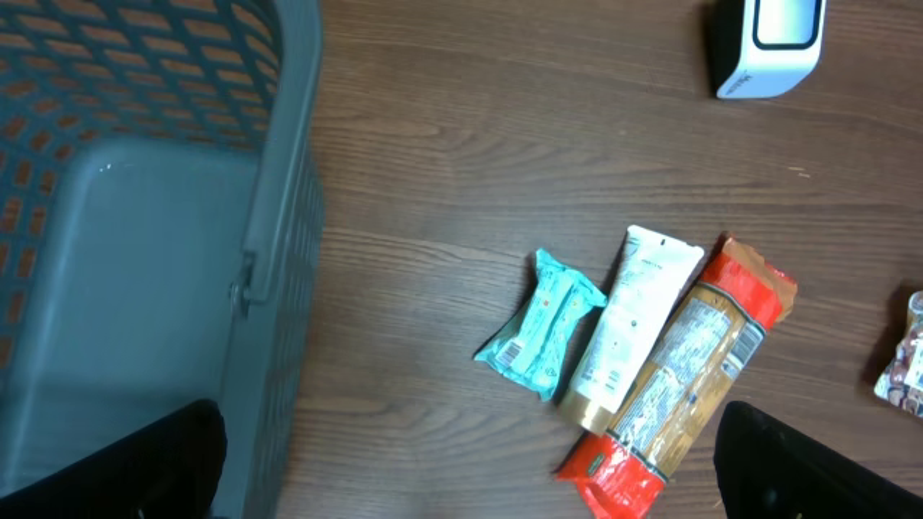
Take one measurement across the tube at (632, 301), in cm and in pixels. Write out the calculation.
True size ≈ 20.7 cm
Endpoints: (569, 418), (668, 237)
Size in the image = √((668 − 569)² + (418 − 237)²) = 206 px
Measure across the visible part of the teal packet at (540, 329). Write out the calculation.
True size ≈ 11.9 cm
Endpoints: (511, 379), (575, 271)
Size in the image = √((575 − 511)² + (379 − 271)²) = 126 px
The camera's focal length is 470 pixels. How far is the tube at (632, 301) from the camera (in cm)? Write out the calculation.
Distance = focal length × true size ÷ size in the image = 470 × 20.7 ÷ 206 = 47.2 cm
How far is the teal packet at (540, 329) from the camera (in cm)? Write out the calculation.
Distance = focal length × true size ÷ size in the image = 470 × 11.9 ÷ 126 = 44.4 cm
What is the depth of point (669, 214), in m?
0.505
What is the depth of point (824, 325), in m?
0.506
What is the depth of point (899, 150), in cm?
54.3
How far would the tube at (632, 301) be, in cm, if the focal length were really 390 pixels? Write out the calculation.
Distance = focal length × true size ÷ size in the image = 390 × 20.7 ÷ 206 = 39.2 cm
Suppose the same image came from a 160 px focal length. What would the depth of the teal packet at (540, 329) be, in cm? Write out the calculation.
Distance = focal length × true size ÷ size in the image = 160 × 11.9 ÷ 126 = 15.1 cm
